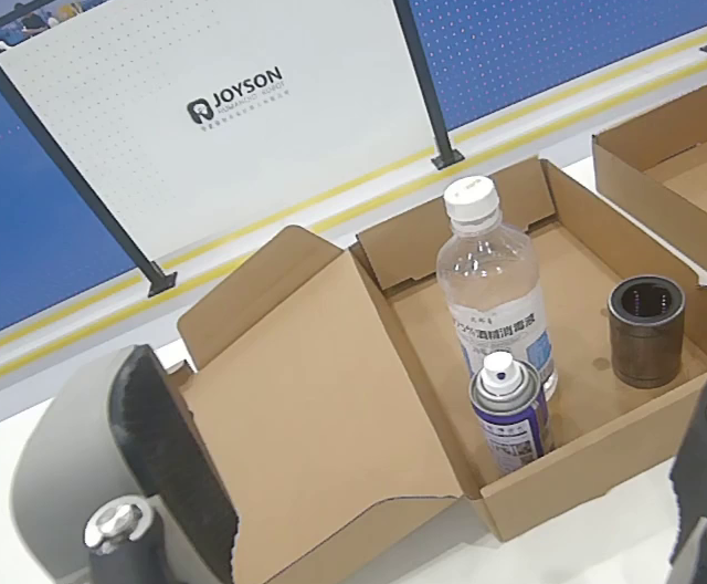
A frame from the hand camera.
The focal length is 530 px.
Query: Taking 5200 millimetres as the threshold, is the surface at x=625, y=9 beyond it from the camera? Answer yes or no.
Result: No.
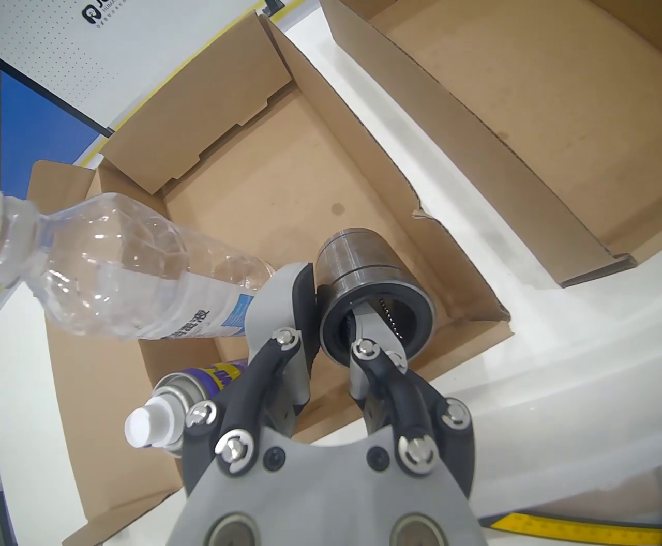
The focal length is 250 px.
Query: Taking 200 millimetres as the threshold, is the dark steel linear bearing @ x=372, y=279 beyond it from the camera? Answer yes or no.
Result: No.
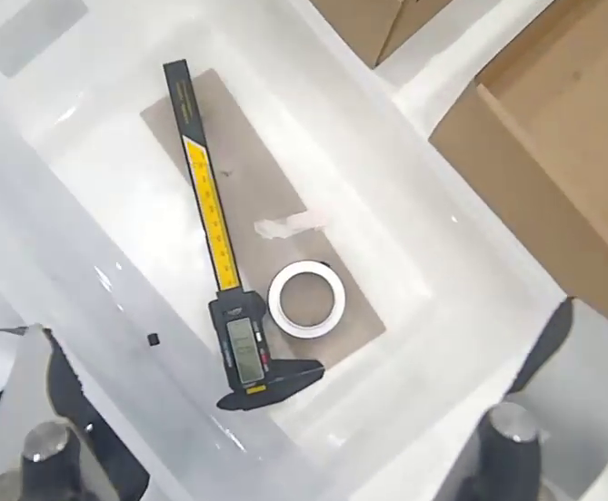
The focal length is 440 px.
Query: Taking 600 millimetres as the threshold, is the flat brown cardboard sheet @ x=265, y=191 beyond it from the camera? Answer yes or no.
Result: No.
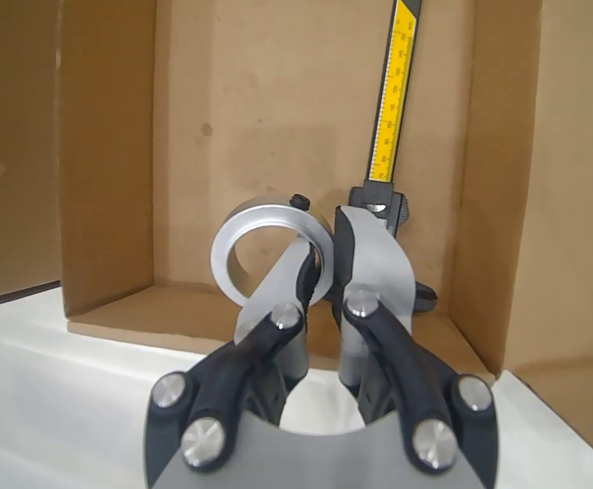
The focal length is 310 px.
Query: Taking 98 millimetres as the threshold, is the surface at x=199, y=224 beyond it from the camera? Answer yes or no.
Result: Yes.
